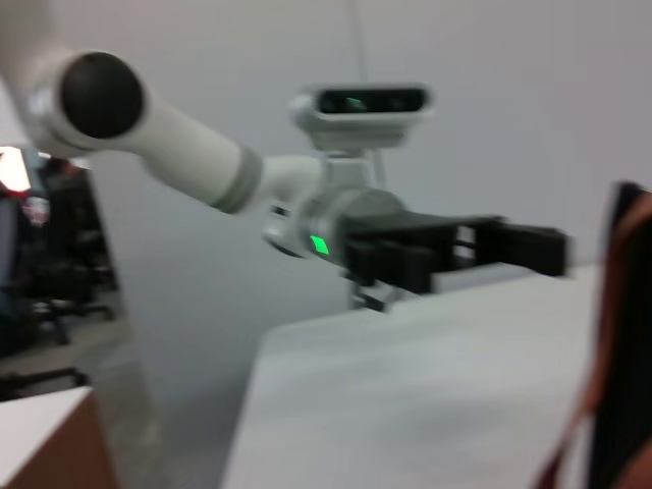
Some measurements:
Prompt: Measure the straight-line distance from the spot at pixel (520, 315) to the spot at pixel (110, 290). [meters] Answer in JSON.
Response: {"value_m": 3.419}

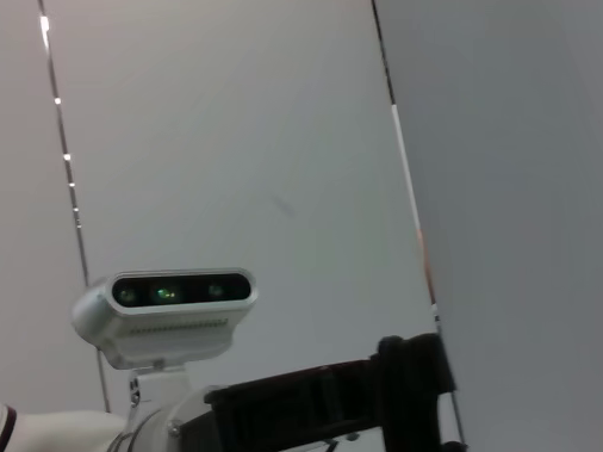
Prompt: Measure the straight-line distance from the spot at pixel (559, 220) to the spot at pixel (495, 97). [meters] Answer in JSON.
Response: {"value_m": 0.172}

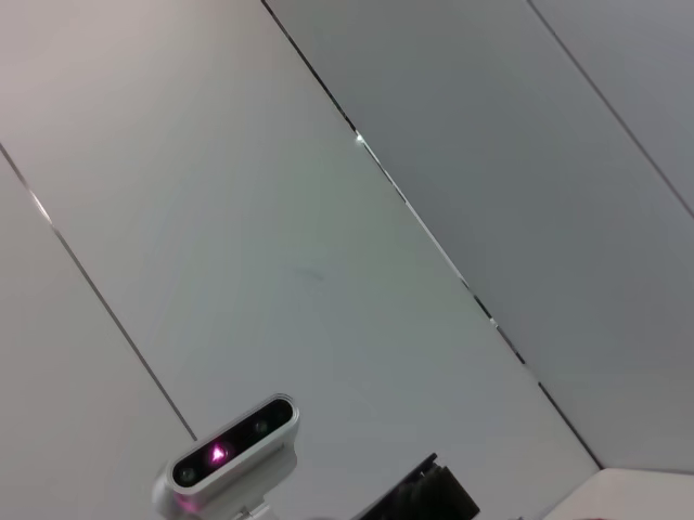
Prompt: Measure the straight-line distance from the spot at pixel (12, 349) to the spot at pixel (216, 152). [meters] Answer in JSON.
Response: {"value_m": 0.369}

